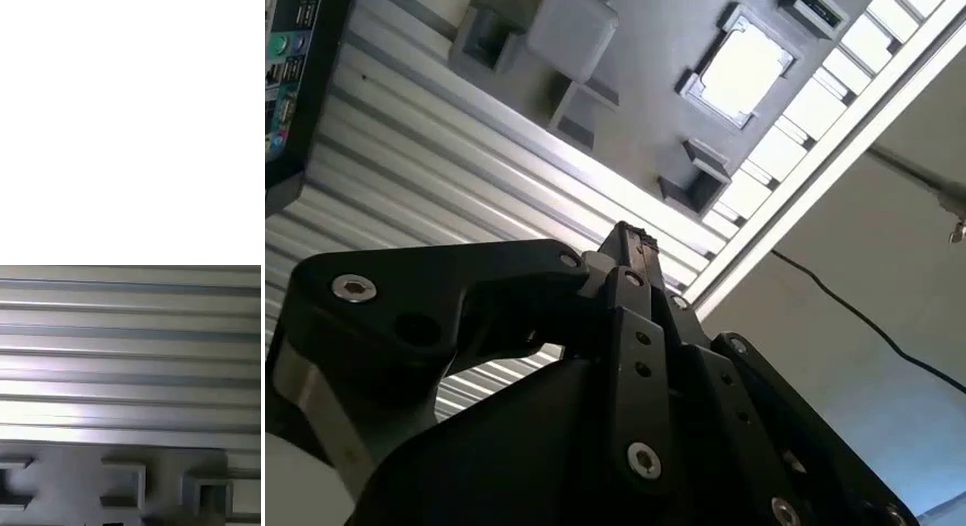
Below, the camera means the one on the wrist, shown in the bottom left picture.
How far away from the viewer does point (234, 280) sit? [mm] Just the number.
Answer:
370
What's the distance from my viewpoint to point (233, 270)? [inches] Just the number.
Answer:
14.6
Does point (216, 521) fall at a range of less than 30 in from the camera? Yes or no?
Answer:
yes
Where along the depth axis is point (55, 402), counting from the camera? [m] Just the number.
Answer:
0.347
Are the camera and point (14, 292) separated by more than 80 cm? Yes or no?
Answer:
no
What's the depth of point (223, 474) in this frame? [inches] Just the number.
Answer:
14.1
